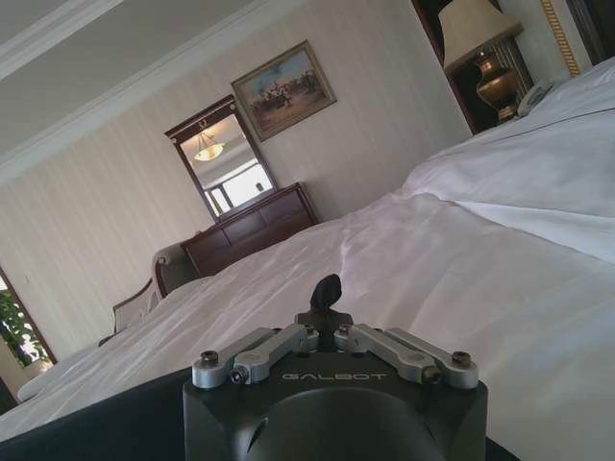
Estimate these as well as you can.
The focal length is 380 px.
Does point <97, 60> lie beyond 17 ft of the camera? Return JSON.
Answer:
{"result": false}
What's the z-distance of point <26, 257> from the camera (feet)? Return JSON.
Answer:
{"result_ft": 12.2}
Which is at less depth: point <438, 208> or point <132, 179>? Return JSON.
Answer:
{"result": "point <438, 208>"}
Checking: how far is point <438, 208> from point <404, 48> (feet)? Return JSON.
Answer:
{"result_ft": 10.0}
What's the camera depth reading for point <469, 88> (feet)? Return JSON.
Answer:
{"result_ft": 10.1}
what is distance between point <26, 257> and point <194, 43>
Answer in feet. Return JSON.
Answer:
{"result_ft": 8.8}
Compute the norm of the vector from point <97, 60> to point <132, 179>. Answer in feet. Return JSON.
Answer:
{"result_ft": 3.5}
